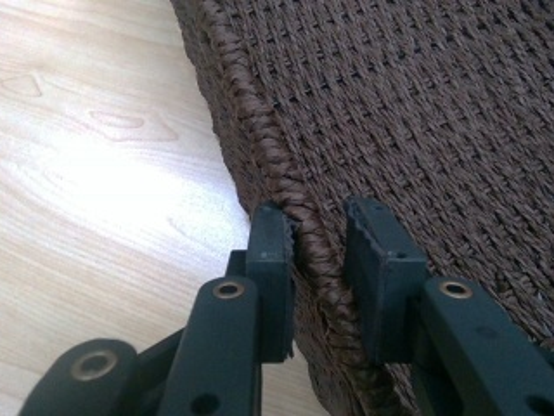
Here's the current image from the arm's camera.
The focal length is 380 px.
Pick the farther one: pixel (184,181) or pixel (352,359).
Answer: pixel (184,181)
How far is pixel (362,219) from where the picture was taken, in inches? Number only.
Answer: 3.6
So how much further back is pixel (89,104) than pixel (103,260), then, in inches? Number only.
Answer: 1.3
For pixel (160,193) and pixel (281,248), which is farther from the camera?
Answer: pixel (160,193)
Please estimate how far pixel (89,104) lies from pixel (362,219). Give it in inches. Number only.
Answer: 8.7
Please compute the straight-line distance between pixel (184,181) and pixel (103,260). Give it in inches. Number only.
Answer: 2.5
